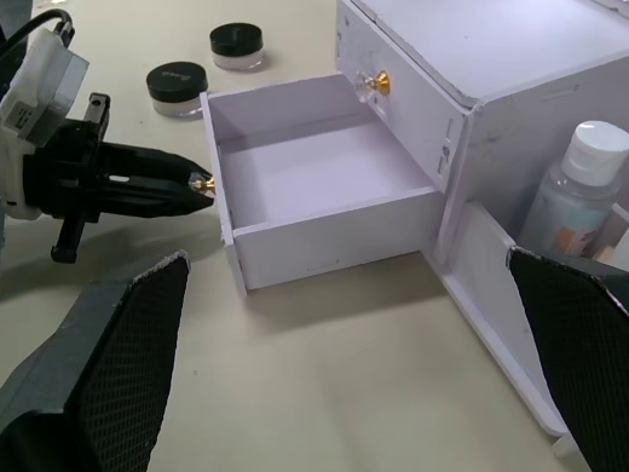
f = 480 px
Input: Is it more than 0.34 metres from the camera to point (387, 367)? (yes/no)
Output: no
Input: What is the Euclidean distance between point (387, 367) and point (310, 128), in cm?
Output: 19.7
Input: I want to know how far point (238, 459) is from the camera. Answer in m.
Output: 0.219
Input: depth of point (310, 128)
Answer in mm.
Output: 368
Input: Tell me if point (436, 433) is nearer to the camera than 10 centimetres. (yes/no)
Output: no
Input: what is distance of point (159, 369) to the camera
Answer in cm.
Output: 8.4
